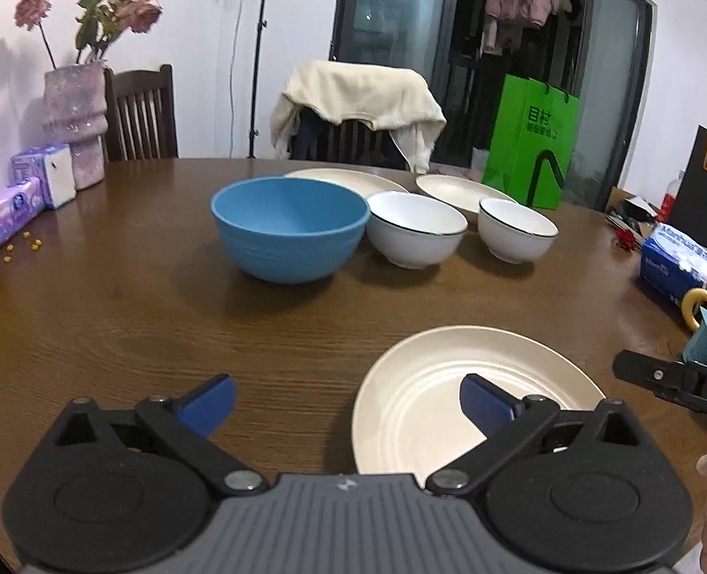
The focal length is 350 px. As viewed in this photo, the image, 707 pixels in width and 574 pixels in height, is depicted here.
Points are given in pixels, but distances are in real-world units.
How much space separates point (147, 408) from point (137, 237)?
1.250ft

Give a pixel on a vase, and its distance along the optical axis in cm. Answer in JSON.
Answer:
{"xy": [76, 121], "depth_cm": 42.9}

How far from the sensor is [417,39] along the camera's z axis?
1.742 m

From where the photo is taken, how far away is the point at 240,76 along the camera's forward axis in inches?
57.52

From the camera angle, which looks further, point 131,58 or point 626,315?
point 131,58

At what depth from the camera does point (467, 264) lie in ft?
1.399

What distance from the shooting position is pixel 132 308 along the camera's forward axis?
10.91 inches

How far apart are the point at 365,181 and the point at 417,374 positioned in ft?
1.376

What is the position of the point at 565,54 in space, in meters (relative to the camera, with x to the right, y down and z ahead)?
(2.383, -2.605, 2.789)

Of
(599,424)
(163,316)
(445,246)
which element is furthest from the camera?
(445,246)

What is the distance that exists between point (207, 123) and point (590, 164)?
270.1 centimetres

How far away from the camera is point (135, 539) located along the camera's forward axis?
0.119ft

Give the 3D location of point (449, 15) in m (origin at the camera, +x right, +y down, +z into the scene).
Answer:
(0.579, -1.615, 1.598)

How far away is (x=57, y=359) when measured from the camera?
0.209 meters

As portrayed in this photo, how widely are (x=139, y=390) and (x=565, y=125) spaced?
856 millimetres

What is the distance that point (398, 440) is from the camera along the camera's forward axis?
210 millimetres

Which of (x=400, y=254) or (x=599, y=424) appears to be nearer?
(x=599, y=424)

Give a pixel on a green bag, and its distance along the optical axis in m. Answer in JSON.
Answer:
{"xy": [531, 140], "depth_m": 0.623}

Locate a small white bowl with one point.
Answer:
[517, 228]

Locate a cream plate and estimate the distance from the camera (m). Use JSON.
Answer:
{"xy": [450, 391], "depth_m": 0.245}

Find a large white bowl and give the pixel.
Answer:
(416, 228)

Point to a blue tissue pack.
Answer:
[678, 263]

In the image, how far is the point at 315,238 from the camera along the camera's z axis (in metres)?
0.274
